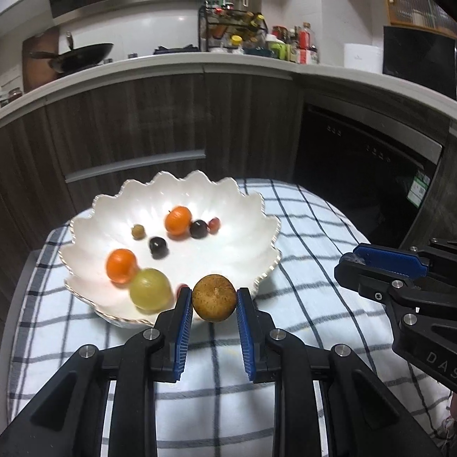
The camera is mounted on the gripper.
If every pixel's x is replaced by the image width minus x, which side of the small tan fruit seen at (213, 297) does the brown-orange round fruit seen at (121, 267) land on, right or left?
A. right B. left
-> A
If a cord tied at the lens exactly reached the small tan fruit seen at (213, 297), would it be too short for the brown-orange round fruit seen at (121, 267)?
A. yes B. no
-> A
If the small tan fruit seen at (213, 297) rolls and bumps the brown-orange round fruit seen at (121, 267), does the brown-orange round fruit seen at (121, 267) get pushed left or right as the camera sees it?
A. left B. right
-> A
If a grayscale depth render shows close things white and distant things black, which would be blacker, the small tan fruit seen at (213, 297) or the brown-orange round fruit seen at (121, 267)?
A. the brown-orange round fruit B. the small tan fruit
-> A
